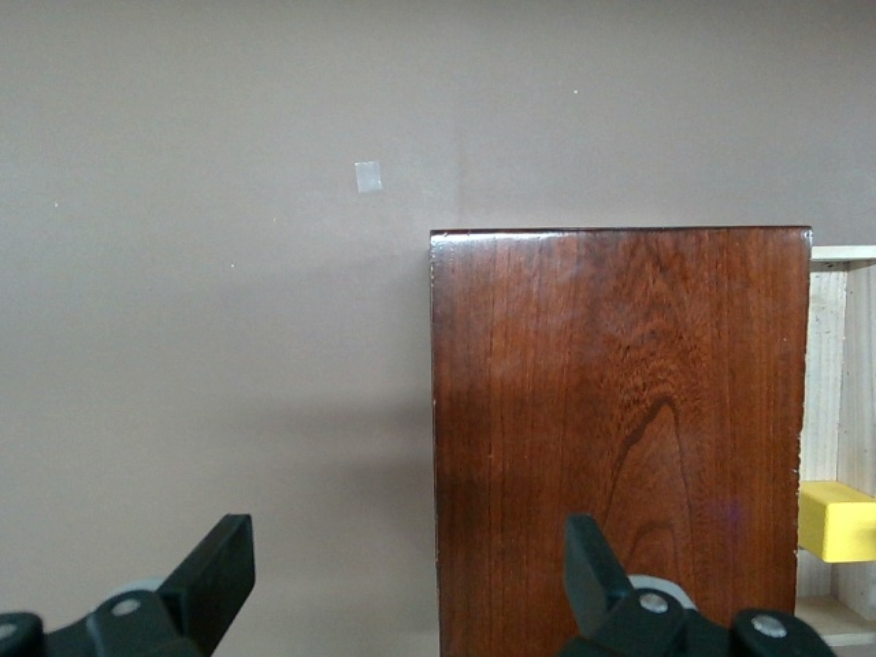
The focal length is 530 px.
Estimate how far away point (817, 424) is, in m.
0.458
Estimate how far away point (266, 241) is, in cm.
53.9
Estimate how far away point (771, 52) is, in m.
0.542
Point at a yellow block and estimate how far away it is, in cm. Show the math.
Pixel: (838, 516)
Endpoints: (836, 482), (836, 561)
Size in pixels = 561 - 482 = 79 px
Real size ≈ 6.7 cm
Depth = focal length * real size / size in pixels = 530 * 6.7 / 79 = 44.9 cm
